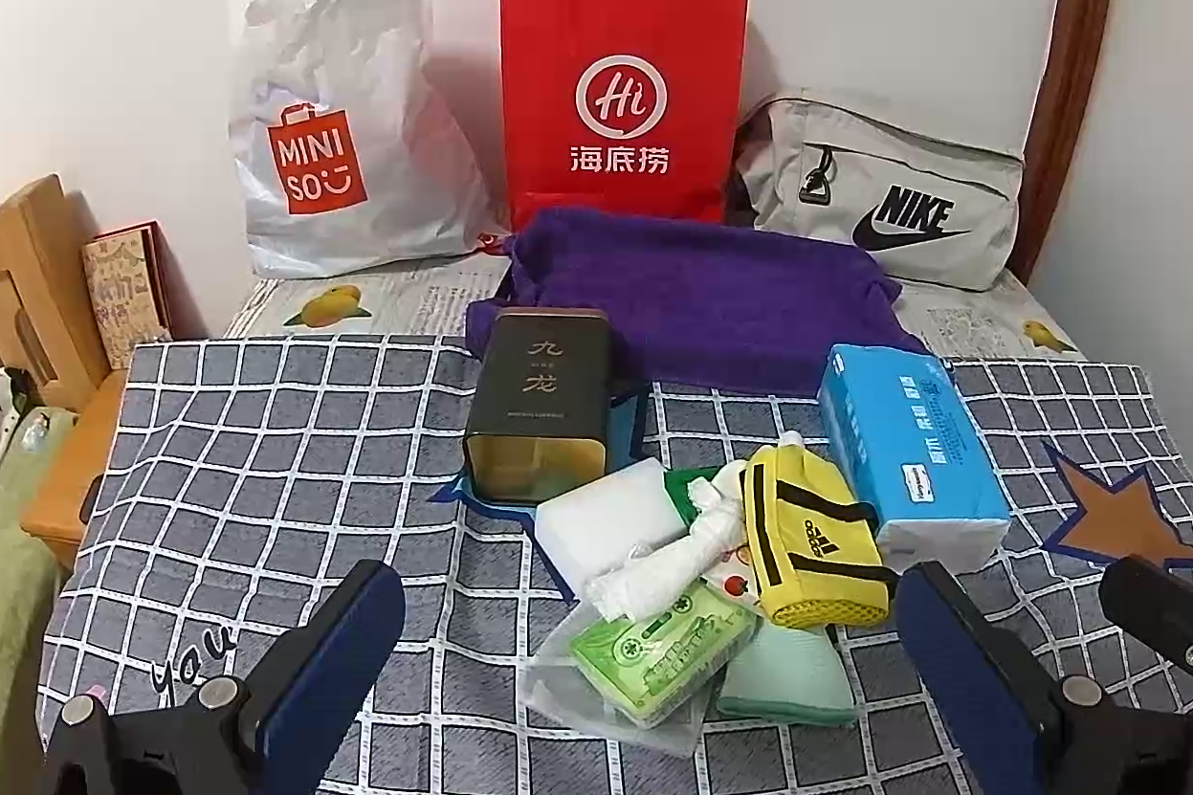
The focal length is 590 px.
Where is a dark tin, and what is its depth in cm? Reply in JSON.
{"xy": [541, 407], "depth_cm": 32.2}
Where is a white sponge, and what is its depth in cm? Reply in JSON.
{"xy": [607, 522], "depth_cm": 30.0}
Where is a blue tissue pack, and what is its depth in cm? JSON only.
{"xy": [911, 450], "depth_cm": 32.2}
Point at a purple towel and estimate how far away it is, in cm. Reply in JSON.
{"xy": [708, 298], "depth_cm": 52.5}
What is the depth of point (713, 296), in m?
0.529
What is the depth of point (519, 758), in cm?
22.7
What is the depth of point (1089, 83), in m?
0.562
